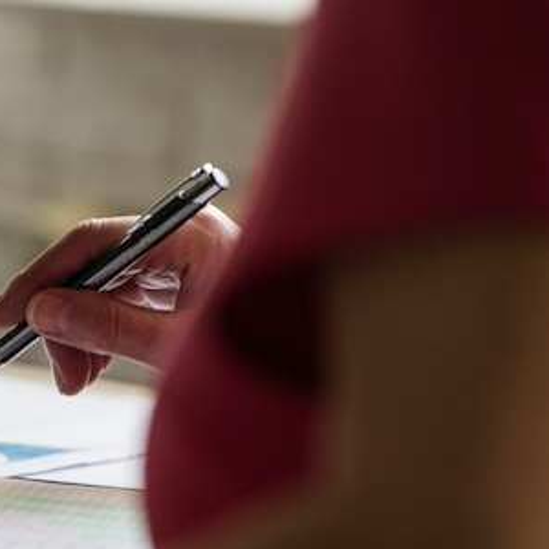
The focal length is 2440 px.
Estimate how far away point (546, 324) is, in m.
0.573
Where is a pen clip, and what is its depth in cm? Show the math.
Position in the image: (189, 191)
Edges: (127, 231), (224, 174)
Size in the image = sqrt((224 - 127)**2 + (231 - 174)**2) = 113 px
Physical size ~ 4.3 cm
Distance from the camera = focal length * physical size / size in the image = 2440 * 4.3 / 113 = 92.8 cm
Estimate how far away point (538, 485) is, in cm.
57.4
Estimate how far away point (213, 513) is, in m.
0.670
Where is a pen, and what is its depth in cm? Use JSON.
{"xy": [118, 257], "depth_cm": 95.7}
